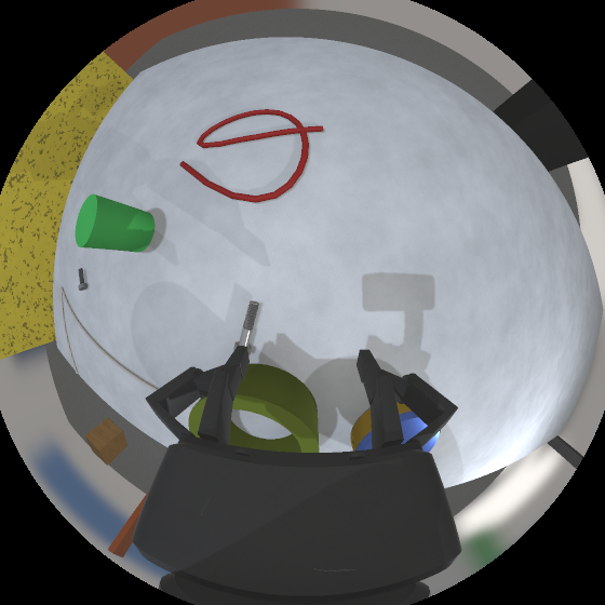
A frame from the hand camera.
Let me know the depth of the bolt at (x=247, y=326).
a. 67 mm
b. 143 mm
b.
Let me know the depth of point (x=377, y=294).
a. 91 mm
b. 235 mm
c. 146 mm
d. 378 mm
c.
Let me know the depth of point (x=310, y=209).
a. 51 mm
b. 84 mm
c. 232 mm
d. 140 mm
d.
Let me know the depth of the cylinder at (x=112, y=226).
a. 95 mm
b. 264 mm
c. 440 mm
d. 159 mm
a.
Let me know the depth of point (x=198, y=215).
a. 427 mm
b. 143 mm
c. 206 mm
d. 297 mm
b.
